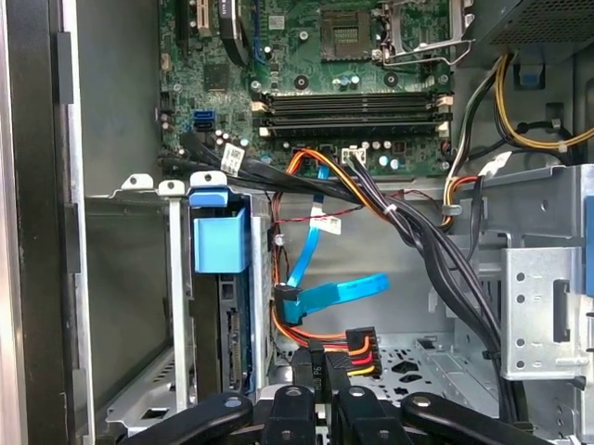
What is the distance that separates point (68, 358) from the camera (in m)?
0.163

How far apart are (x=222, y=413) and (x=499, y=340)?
6.38 inches

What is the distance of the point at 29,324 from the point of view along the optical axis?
16.0 cm

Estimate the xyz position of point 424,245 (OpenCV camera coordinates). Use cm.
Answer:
(8.4, 1.2, 23.7)

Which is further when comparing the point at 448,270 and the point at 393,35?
the point at 393,35

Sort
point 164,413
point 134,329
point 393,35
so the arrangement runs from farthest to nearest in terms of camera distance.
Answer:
point 393,35, point 134,329, point 164,413

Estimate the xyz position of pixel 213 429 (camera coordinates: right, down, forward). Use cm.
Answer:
(-2.1, 5.2, 9.4)

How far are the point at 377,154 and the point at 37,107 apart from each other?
23.3 centimetres

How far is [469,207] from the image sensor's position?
265mm

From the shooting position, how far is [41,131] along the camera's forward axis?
158 mm

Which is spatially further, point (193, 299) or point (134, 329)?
point (134, 329)

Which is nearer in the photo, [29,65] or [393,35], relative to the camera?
[29,65]

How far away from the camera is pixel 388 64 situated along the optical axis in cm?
30.0

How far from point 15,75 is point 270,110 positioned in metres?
0.177

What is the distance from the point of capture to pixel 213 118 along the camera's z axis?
0.305 metres

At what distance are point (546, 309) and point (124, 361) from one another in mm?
236

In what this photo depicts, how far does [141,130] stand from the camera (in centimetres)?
27.0

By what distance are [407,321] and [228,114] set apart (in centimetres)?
24.0

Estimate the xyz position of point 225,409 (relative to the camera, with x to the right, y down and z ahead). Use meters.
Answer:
(-0.019, 0.050, 0.101)

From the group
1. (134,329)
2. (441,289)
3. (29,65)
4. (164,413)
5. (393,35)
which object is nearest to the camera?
(29,65)

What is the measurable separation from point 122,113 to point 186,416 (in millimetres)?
207

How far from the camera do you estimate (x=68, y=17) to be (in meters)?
0.162

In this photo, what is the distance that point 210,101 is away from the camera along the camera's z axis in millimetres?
311
